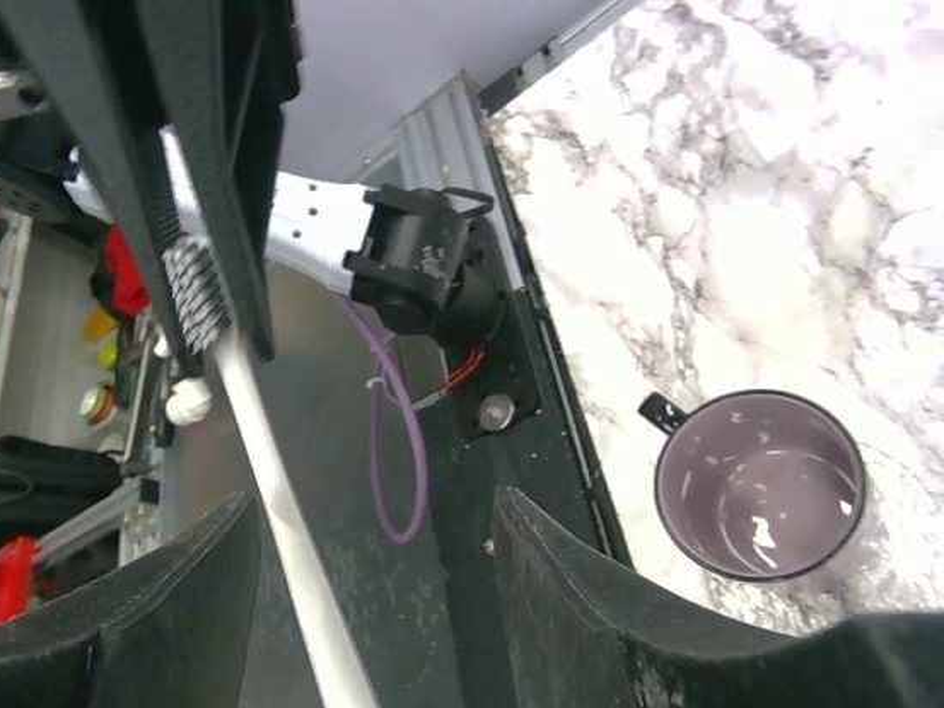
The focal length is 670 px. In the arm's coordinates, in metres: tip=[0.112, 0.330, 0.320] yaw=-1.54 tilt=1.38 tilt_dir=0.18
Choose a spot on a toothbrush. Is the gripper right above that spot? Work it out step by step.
Toothbrush: at (233, 350)
Spot straight below the gripper: (740, 638)
Error right in the image ≈ -0.009 m
Error up in the image ≈ 0.026 m
Image right, in the arm's axes = (cos(yaw), sin(yaw)) = (cos(-1.54), sin(-1.54)) = (0.031, -1.000)
Image up, in the arm's axes = (-sin(yaw), cos(yaw)) = (1.000, 0.031)
Move = error right * image right + error up * image up = -0.009 * (0.031, -1.000) + 0.026 * (1.000, 0.031) = (0.026, 0.010) m
Target = tip + move = (0.112, 0.330) + (0.026, 0.010) = (0.138, 0.340) m
Length of the move = sqrt(0.026^2 + 0.010^2) = 0.028 m
Lined up (within 0.02 m)? 0.028 >= 0.02, so no
